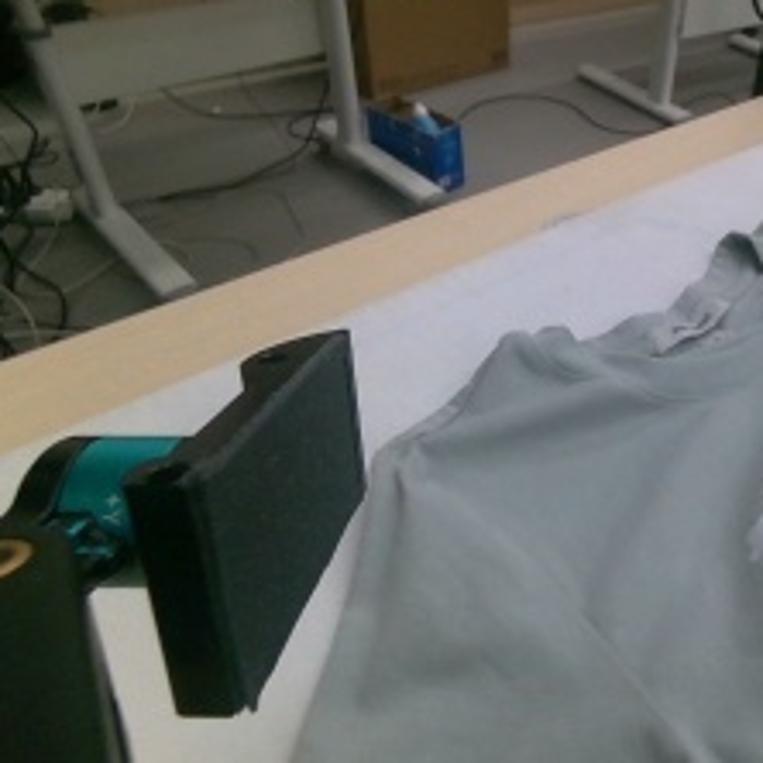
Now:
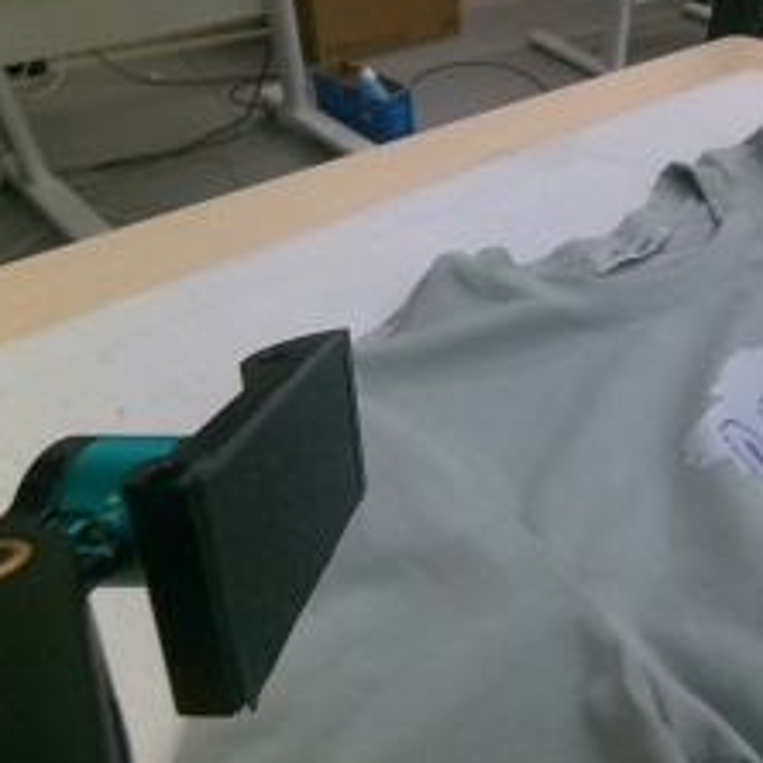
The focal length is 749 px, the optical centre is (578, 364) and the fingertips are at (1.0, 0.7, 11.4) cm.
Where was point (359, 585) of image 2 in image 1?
[428, 683]
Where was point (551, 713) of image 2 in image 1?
out of view
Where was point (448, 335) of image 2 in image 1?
[513, 417]
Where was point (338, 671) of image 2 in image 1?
out of view
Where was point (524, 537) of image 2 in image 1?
[589, 636]
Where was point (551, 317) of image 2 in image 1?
[613, 400]
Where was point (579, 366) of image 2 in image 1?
[640, 451]
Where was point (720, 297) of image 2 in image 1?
out of view
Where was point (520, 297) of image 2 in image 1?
[583, 378]
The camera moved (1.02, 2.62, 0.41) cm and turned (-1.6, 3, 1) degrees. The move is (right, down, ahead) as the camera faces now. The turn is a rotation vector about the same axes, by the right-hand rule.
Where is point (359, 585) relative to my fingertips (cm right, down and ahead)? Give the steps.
In image 1: (428, 683)
Lens distortion: small
Corrected for the turn = (428, 683) rotated by (1.6, -3, -1) degrees = (394, 665)
Shift in y = 665 − 585 = 80 px
Pixels from centre = 665 − 364 = 301 px
Depth = (focal length × move down − pixels from centre × move ahead) / shift = (749 × 2.62 − 301 × 0.41) / 80 = (1962.38 − 123.41) / 80 = 1838.97 / 80 = 23.0 cm
Right of the camera = (x − centre x) × depth / focal length = (359 − 578) × 23.0 / 749 = -6.7 cm
Down from the camera = (y − centre y) × depth / focal length = (585 − 364) × 23.0 / 749 = 6.8 cm
Offset = (right, down, depth) − fingertips = (-6.7, 6.8, 23.0) − (1.0, 0.7, 11.4) = (-7.7, 6.1, 11.6) cm
Is that point where the fingertips would close? no
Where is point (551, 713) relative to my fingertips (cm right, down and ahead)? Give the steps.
In image 1: out of view, so can't triangulate
Depth by eye ≈ 20.5 cm
Right of the camera = (x − centre x) × depth / focal length = (551 − 578) × 20.5 / 749 = -0.7 cm
Down from the camera = (y − centre y) × depth / focal length = (713 − 364) × 20.5 / 749 = 9.6 cm
Offset = (right, down, depth) − fingertips = (-0.7, 9.6, 20.5) − (1.0, 0.7, 11.4) = (-1.7, 8.9, 9.1) cm
Is that point where the fingertips would close? no
